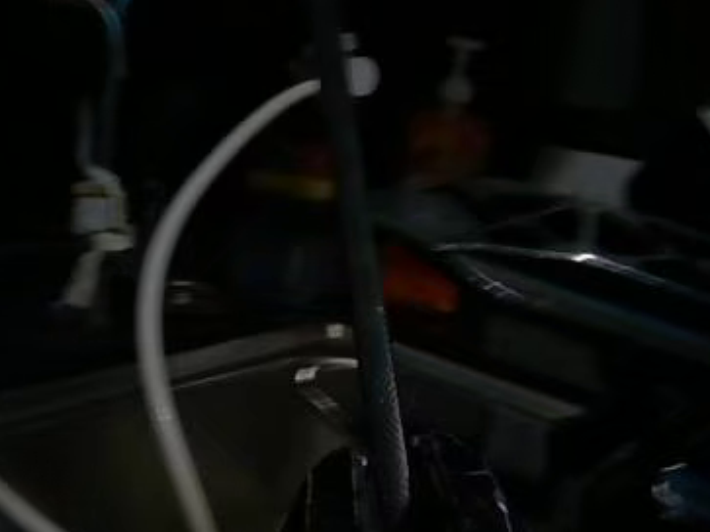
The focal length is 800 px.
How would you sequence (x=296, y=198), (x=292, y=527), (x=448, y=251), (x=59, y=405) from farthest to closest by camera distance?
1. (x=296, y=198)
2. (x=59, y=405)
3. (x=448, y=251)
4. (x=292, y=527)

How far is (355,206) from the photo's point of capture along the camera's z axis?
10.7 cm

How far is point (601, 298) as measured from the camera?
126mm

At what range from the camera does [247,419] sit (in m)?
0.614

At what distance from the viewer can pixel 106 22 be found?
0.387 meters

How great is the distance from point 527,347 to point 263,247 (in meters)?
0.600

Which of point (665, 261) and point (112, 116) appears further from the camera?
point (112, 116)

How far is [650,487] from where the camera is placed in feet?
0.466

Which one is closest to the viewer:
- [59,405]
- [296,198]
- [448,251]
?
[448,251]

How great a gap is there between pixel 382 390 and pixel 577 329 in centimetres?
4.5

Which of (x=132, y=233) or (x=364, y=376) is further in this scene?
(x=132, y=233)

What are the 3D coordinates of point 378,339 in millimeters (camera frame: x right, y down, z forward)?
(3, 10, 103)

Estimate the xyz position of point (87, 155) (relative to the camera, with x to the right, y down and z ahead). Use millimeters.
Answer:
(-188, -77, 538)

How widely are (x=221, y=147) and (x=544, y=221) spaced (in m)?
0.398

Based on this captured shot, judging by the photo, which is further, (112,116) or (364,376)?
(112,116)

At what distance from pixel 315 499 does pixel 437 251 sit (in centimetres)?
5.0

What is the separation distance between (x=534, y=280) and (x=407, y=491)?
0.046m

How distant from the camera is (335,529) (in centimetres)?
8.4

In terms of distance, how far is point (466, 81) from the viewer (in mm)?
790

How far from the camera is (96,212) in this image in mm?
536

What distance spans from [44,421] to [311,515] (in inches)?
17.61

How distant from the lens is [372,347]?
10.2 cm

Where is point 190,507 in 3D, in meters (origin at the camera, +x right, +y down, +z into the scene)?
(-0.085, 0.123, 0.387)
